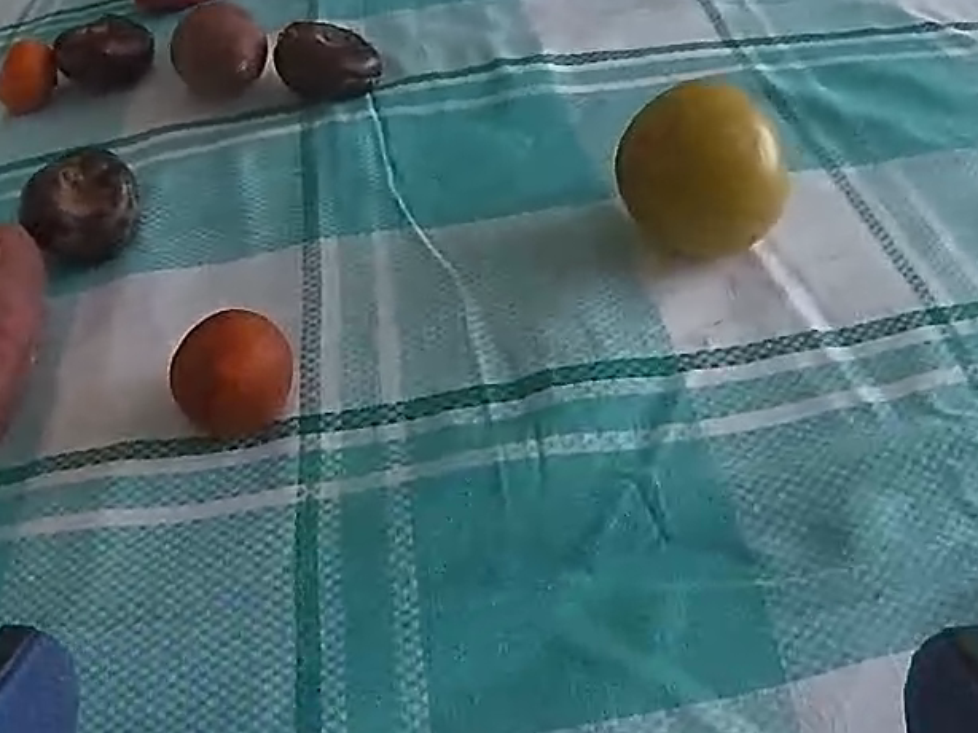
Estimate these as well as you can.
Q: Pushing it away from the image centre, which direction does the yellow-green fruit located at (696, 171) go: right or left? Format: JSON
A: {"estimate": "right"}
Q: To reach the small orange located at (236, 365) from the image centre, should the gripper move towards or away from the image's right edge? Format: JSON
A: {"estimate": "away from"}
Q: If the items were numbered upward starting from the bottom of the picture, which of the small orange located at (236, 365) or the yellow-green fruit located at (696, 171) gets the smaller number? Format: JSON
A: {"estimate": "the small orange"}
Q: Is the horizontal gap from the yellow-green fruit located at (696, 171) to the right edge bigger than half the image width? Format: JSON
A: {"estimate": "no"}
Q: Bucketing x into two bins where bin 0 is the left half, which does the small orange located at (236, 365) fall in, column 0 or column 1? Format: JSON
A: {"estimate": "column 0"}
